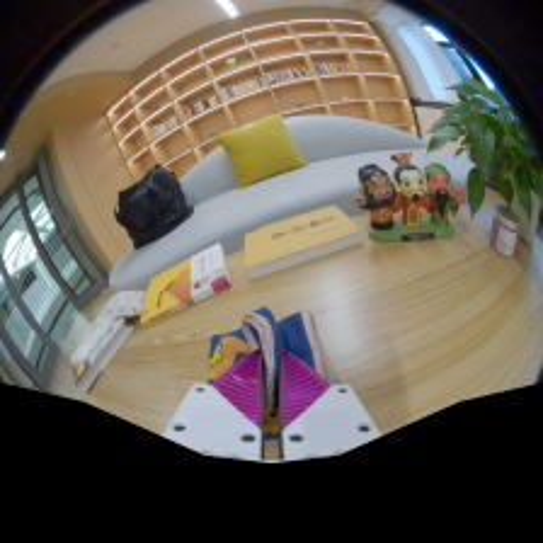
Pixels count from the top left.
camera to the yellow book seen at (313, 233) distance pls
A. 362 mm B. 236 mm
A
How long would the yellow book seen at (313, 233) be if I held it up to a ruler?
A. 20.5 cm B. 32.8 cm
A
